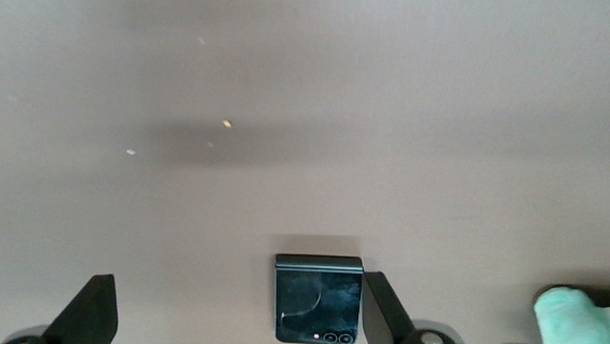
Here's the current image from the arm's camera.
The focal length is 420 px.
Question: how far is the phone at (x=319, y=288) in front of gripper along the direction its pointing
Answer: 17.0 centimeters from the fingertips.

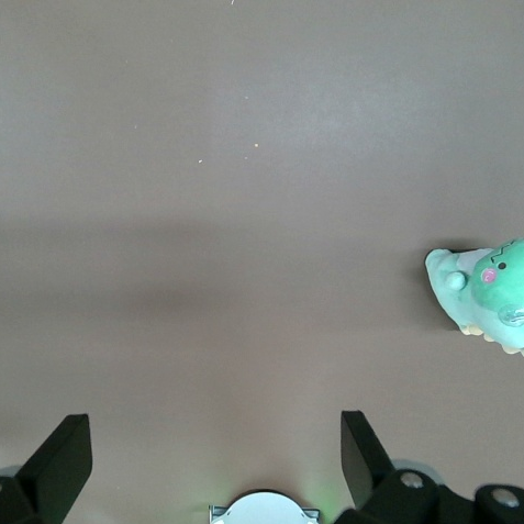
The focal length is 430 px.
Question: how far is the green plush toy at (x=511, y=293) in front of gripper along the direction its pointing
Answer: 29.4 centimeters from the fingertips.

